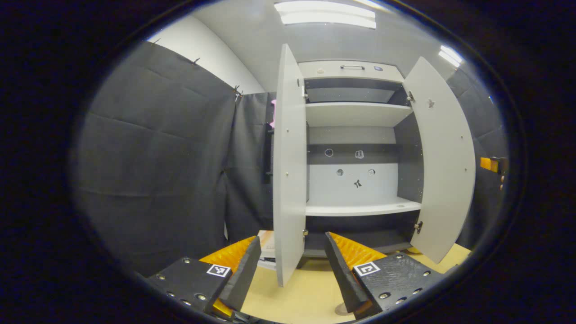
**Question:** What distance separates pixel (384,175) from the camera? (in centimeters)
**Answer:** 65.6 centimeters.

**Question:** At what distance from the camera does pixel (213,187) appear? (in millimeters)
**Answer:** 933 millimeters.

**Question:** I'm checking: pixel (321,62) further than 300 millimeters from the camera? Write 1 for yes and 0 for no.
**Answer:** 1

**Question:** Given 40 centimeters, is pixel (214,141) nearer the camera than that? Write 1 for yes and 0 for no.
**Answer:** 0

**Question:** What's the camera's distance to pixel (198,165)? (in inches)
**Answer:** 32.8 inches.

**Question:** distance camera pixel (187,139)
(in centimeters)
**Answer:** 74.6 centimeters.

